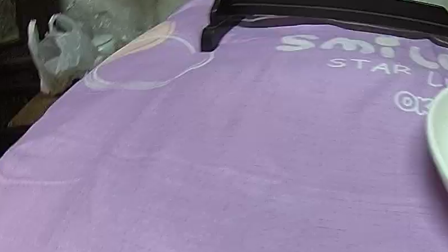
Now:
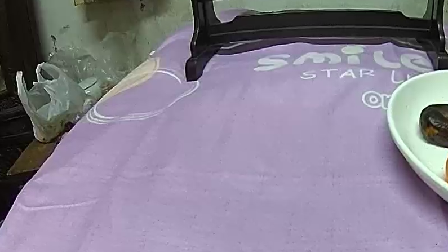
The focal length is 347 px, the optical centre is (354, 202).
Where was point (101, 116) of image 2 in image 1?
[101, 80]
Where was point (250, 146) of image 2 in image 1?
[261, 138]
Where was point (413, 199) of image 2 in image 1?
[444, 231]
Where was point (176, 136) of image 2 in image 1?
[178, 114]
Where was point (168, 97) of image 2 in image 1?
[176, 67]
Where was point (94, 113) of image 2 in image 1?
[94, 75]
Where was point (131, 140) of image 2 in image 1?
[127, 112]
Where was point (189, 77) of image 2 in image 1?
[204, 47]
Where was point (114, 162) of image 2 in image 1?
[104, 136]
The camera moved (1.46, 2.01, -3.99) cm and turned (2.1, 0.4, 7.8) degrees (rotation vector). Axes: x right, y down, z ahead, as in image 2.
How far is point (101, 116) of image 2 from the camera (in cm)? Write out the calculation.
In image 1: (101, 80)
Lens distortion: too large to triangulate
Depth: about 31.5 cm
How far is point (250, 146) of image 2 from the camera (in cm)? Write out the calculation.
In image 1: (261, 138)
Lens distortion: too large to triangulate
Depth: about 28.8 cm
